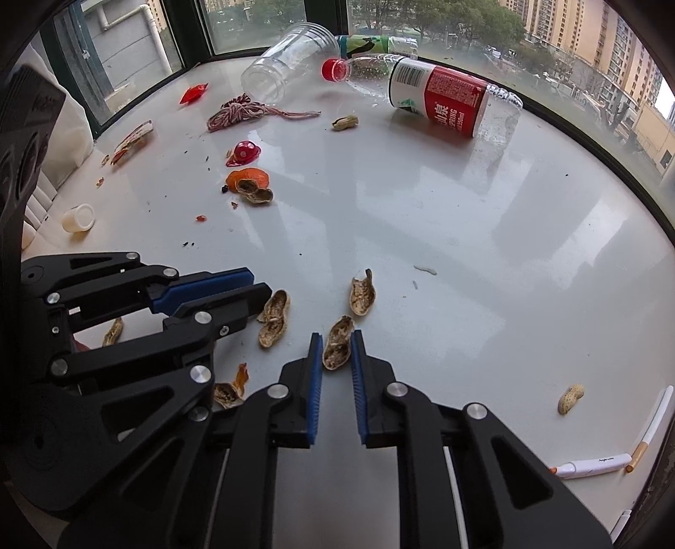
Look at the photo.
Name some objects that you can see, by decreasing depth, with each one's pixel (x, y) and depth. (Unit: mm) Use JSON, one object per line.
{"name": "red candy wrapper", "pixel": [193, 93], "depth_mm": 312}
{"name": "pink string bundle", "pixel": [239, 109], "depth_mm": 232}
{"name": "orange peel", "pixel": [261, 177], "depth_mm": 184}
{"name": "plastic bottle", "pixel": [472, 106], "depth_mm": 162}

